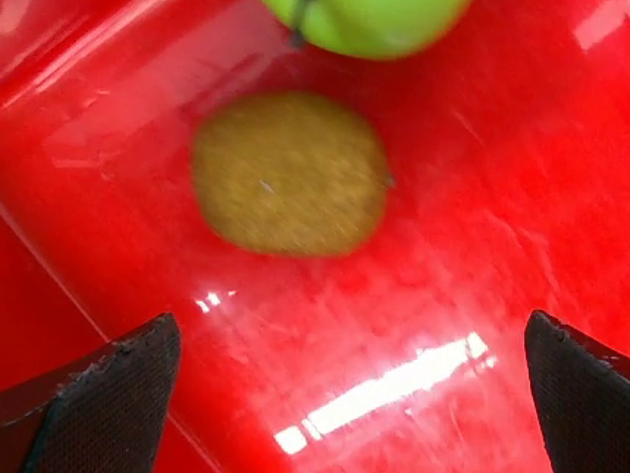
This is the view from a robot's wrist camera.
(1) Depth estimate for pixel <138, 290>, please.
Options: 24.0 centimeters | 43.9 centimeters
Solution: 24.0 centimeters
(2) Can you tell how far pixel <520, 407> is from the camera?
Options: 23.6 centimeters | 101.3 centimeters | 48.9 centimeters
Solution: 23.6 centimeters
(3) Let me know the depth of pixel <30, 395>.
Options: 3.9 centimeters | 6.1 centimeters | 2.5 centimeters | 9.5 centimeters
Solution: 9.5 centimeters
